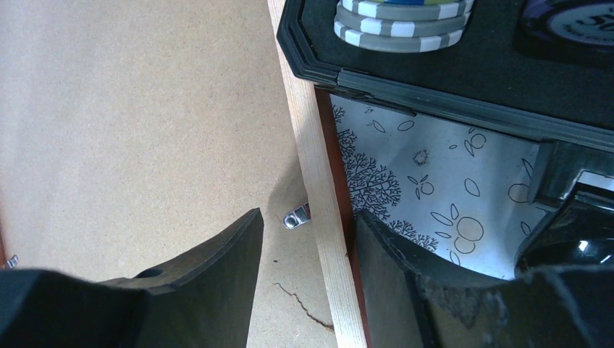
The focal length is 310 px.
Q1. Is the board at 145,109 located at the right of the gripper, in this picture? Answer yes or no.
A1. no

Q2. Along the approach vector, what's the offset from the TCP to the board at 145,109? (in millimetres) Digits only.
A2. 85

